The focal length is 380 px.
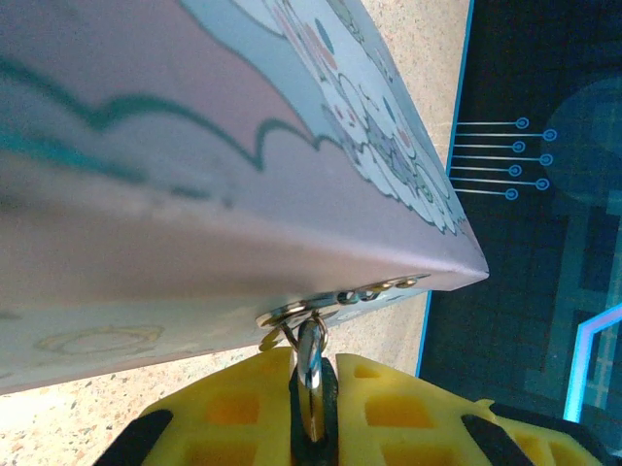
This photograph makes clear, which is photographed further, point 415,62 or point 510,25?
point 510,25

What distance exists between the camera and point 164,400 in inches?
2.63

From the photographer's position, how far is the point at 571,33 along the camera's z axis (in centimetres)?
54.9

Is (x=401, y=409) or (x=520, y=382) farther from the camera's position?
(x=520, y=382)

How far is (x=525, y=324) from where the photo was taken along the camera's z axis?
0.562 metres

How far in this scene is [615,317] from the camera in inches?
19.94

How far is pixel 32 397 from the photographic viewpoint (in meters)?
0.133

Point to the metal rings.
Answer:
(292, 316)

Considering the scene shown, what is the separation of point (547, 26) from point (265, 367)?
0.698 m

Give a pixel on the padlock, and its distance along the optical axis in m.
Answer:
[310, 367], 0.065 m

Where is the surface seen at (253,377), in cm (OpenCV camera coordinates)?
(-1.2, 2.9, 7.5)

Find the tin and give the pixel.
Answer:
[194,194]

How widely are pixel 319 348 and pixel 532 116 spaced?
0.635 meters

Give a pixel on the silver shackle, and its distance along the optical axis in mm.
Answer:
[309, 340], 70 mm

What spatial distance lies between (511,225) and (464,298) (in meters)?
0.136

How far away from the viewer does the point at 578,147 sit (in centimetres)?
53.8

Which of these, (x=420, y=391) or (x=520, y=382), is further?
(x=520, y=382)

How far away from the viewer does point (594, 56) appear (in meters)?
0.534

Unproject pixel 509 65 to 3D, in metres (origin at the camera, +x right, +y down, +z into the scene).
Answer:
(0.314, -0.264, 0.591)

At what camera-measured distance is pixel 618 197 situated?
511mm

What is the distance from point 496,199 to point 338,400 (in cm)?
60.4
